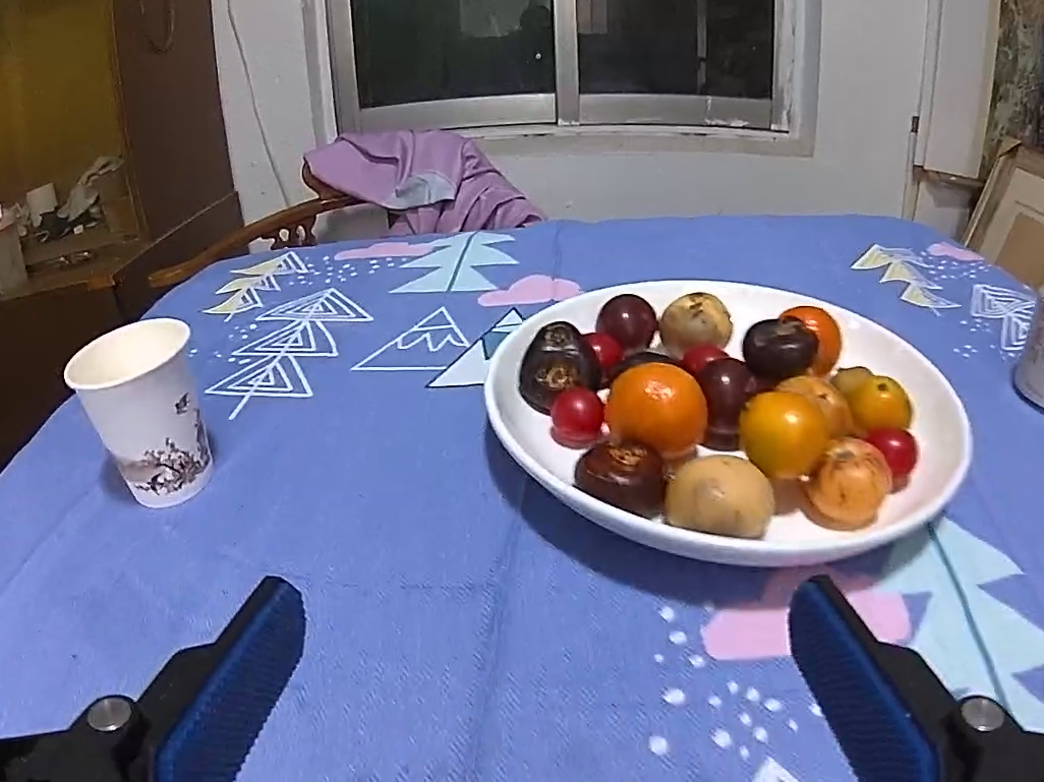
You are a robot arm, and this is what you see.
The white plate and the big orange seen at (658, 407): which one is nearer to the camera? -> The big orange
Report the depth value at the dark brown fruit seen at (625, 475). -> 25.5 centimetres
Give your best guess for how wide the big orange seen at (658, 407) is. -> 4.6 centimetres
